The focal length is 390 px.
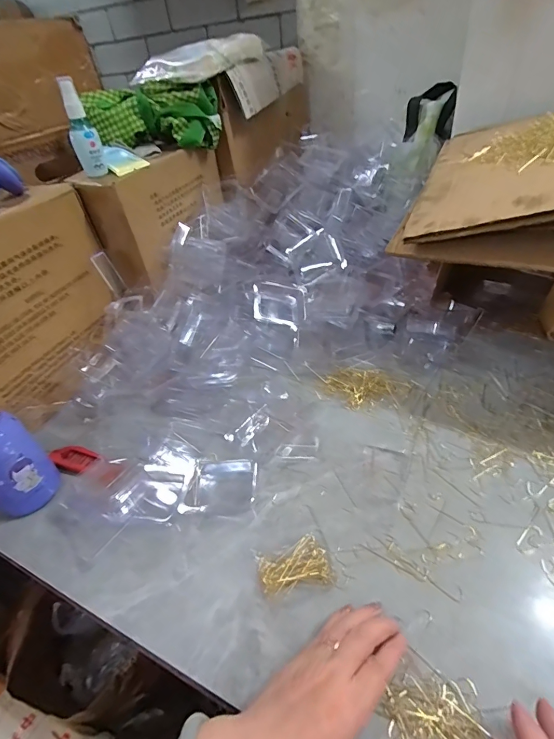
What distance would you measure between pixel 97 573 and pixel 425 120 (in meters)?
0.94

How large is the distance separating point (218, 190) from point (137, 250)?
0.26 m

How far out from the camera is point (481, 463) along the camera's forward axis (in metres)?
0.46

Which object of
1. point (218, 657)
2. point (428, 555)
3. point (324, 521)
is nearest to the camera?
point (218, 657)

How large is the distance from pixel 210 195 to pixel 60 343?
0.39 metres

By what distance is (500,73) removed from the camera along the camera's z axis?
687mm

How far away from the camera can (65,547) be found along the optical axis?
43.6 cm

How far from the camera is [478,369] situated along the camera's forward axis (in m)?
0.57

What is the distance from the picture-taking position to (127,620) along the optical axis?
381 mm

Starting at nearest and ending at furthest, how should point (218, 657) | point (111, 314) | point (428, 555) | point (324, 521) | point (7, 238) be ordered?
1. point (218, 657)
2. point (428, 555)
3. point (324, 521)
4. point (7, 238)
5. point (111, 314)

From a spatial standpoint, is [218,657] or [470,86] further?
[470,86]

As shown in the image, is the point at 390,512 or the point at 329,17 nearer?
the point at 390,512

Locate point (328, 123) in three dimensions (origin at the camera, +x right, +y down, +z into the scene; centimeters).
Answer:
(12.8, -61.6, 97.2)

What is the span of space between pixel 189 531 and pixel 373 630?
0.21m

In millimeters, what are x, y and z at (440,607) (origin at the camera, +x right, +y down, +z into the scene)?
(148, 216, 352)

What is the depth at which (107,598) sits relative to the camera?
39.4 cm

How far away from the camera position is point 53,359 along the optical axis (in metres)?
0.60

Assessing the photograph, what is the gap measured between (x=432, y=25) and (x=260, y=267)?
0.61 meters

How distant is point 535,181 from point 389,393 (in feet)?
1.00

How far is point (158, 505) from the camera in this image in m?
0.45

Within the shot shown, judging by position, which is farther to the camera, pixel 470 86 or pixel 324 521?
pixel 470 86

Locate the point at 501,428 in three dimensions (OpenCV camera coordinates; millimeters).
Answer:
(284, 75, 491)

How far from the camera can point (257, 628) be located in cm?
35.7
